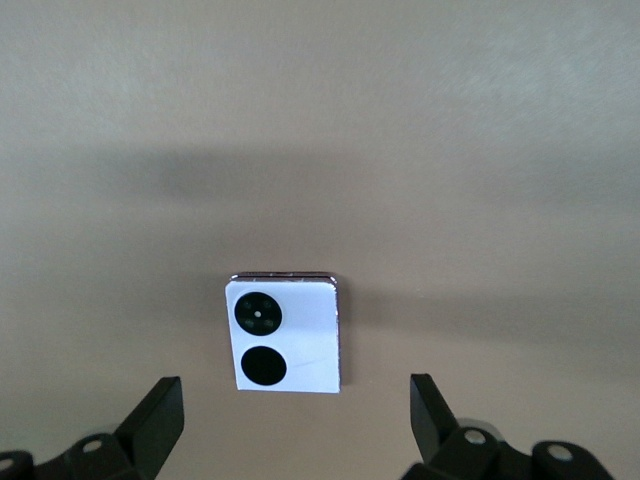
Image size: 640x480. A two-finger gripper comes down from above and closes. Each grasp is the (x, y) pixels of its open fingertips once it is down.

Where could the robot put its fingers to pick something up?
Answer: [[224, 327], [353, 332]]

